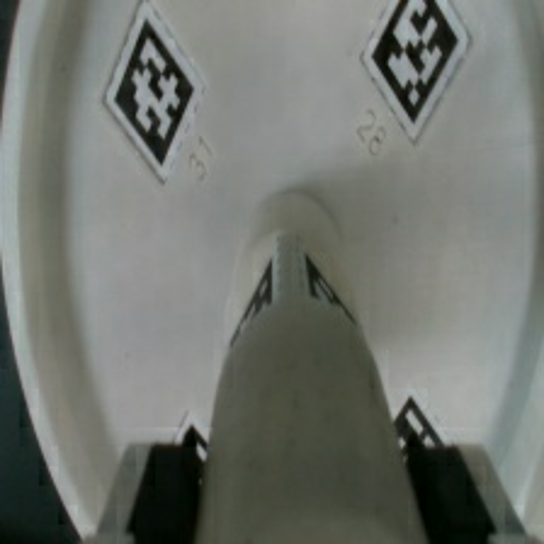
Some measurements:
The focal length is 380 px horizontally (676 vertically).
Are the camera and the spot at (321,27) less than 200 millimetres apart? Yep
How far back from the lens is the spot at (168,406)? A rough figure will do. 155 millimetres
Need depth of the spot at (377,134) from the camera. A rough figure will do. 131 millimetres
Which of these two is further from the camera: the spot at (134,411), the spot at (49,139)? The spot at (134,411)
